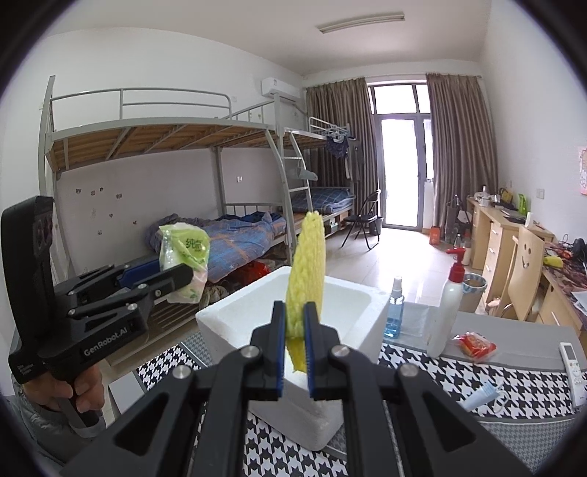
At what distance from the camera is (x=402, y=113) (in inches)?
118.27

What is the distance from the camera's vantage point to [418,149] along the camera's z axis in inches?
121.13

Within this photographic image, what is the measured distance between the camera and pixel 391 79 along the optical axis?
2.763m

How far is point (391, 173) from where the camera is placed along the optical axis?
350.2 cm

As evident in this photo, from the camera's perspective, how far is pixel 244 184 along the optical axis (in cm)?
293.7

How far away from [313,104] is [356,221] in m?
2.512

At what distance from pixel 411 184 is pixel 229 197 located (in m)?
2.941

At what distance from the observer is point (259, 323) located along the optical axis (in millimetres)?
312

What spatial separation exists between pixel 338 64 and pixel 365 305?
445.9cm

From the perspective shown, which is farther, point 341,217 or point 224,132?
point 341,217

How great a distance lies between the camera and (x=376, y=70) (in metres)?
2.793

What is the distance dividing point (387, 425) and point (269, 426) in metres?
0.293

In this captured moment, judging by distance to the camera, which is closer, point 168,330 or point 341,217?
point 168,330

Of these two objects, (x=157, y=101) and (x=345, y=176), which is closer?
(x=157, y=101)

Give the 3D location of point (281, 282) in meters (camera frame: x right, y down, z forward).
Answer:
(-0.019, 0.049, 0.339)

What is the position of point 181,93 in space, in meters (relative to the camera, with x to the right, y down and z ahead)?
(-1.309, -1.821, 1.897)

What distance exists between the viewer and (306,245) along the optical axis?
16.2 centimetres

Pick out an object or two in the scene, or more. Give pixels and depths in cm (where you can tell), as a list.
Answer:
- white foam box (330, 305): 31.0 cm
- yellow foam net (306, 271)
